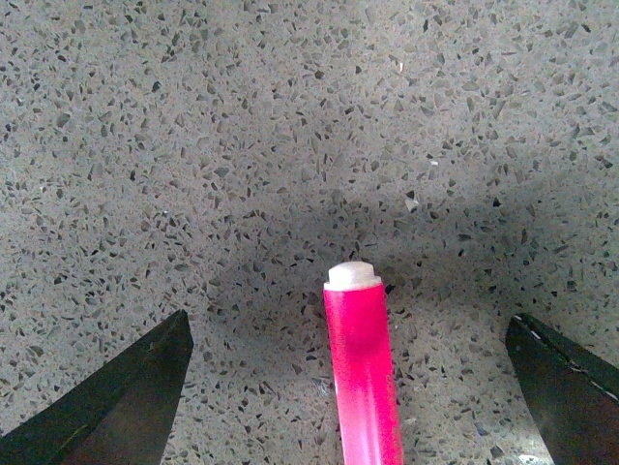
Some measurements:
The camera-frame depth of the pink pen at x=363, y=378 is 0.094 meters.
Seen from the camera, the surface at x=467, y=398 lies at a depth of 0.102 meters.
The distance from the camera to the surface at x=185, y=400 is 0.110 meters.
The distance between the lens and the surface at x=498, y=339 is 0.102 meters.
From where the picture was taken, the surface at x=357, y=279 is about 0.094 meters away.
